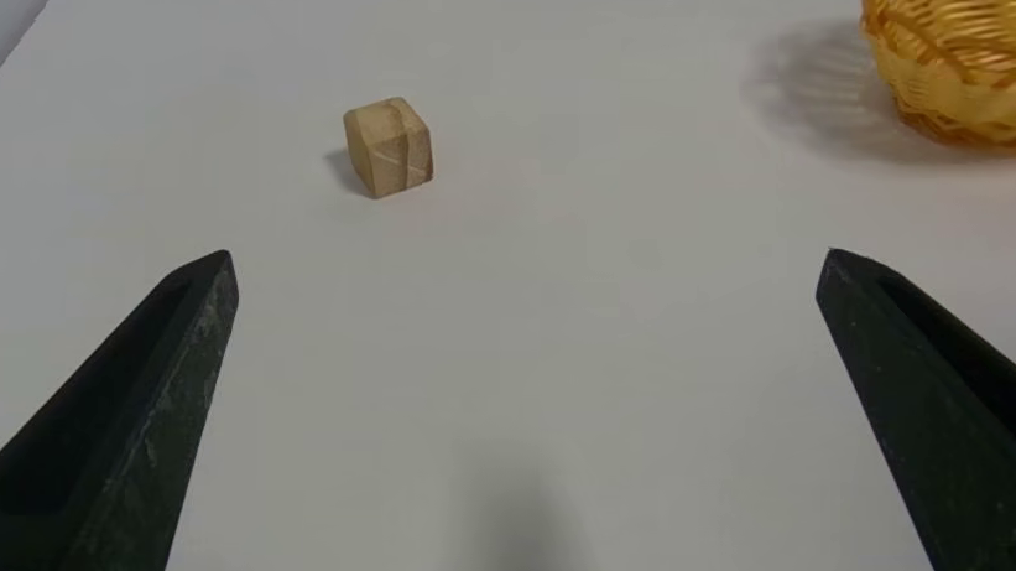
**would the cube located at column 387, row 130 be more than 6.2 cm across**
No

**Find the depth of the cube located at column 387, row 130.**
It's 29.4 cm away.

